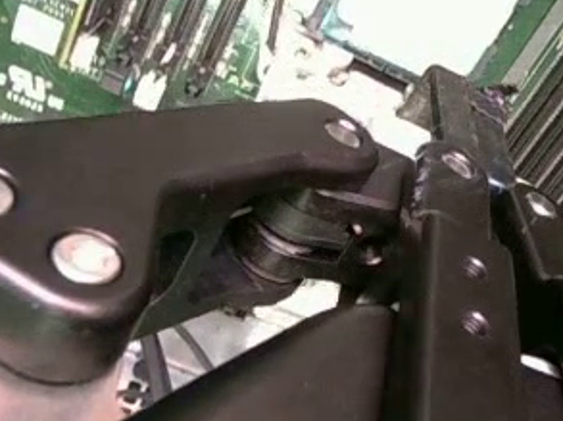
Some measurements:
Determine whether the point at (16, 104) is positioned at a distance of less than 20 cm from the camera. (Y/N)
N

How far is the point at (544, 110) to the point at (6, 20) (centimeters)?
16.1 cm

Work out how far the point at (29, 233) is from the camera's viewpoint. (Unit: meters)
0.071 m

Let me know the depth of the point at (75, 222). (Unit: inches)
2.9 in

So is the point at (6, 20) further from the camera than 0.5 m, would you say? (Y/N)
N

